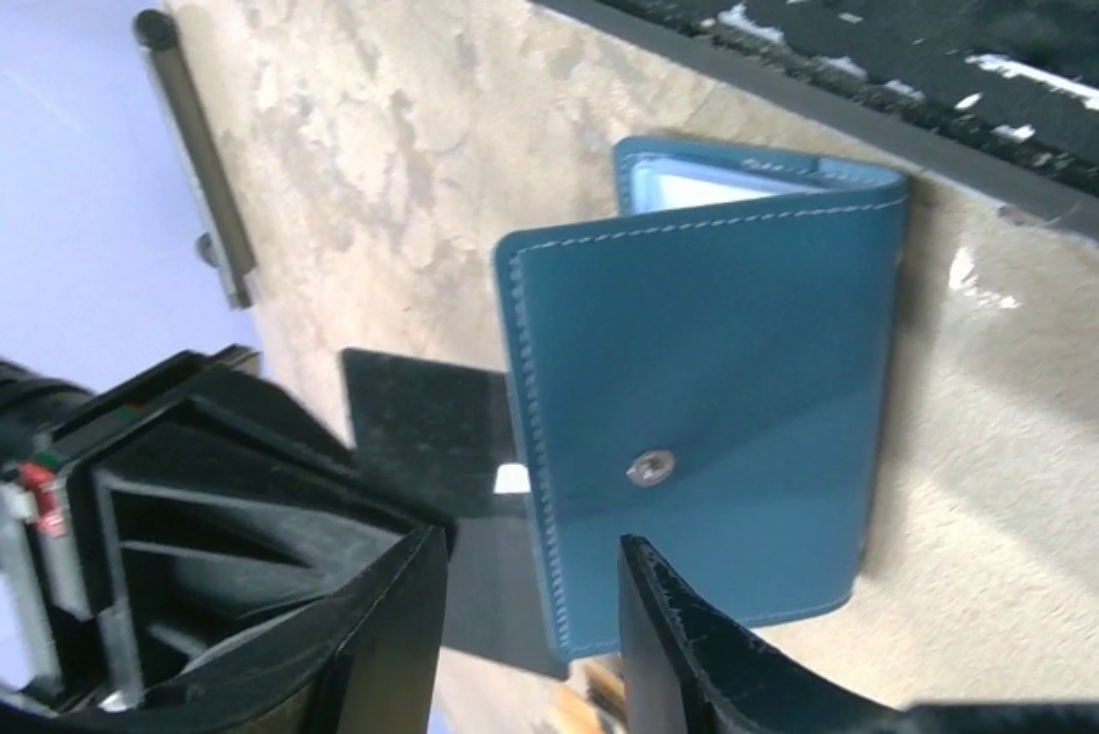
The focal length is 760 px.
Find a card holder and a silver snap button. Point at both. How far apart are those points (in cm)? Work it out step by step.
Card holder: pixel (697, 312), depth ≈ 14.1 cm
Silver snap button: pixel (655, 465), depth ≈ 15.5 cm
Difference in the image plane ≈ 3.0 cm
Depth difference = 15.5 - 14.1 = 1.4 cm
Total distance = sqrt(difference in the image plane^2 + depth difference^2) = sqrt(3.0^2 + 1.4^2) = 3.3 cm
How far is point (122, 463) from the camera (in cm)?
17.5
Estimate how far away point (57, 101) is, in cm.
56.6
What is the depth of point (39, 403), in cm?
21.4
